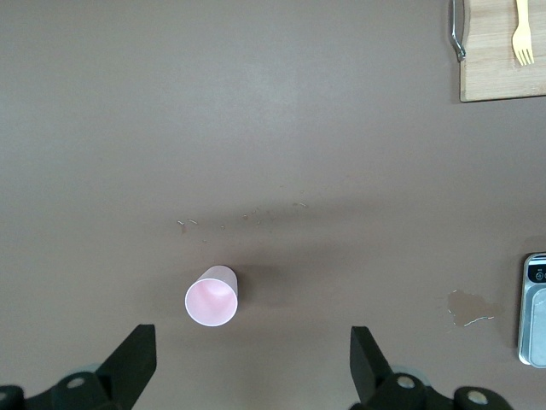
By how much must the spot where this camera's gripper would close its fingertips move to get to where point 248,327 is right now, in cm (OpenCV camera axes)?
(-3.7, 14.6, 41.4)

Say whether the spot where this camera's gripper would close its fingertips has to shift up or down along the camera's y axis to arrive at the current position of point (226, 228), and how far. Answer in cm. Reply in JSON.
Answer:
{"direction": "up", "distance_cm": 3.0}

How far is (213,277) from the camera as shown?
485mm

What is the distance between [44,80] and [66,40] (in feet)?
0.229

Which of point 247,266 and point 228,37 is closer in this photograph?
point 228,37

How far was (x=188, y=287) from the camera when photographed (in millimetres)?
564

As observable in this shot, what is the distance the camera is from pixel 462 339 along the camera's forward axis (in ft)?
1.917

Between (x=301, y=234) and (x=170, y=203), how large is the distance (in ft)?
0.722

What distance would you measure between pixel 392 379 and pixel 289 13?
1.674 feet

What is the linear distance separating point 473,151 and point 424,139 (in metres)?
0.083

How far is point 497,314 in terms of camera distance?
0.575 meters

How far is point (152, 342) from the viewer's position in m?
0.147

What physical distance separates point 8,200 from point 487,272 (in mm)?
808

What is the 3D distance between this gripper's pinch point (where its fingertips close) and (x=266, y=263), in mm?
393

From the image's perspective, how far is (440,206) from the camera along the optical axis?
0.539m

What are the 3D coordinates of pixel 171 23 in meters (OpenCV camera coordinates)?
(-0.154, -0.274, 0.485)

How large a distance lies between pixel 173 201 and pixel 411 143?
391mm

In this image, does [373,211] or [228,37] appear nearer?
[228,37]

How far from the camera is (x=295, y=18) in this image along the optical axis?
48.5cm

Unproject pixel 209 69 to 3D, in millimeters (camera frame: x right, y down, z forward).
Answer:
(-100, -210, 498)

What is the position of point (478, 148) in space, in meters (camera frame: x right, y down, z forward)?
(0.322, -0.096, 0.522)

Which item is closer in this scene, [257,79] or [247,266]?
[257,79]

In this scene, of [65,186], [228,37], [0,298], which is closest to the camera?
[228,37]

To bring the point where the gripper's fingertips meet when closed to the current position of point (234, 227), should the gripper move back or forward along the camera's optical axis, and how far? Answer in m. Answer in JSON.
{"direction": "forward", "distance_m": 0.380}

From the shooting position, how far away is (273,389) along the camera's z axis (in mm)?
601

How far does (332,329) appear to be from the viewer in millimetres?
579

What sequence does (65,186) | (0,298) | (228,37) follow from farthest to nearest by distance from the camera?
(0,298) → (65,186) → (228,37)
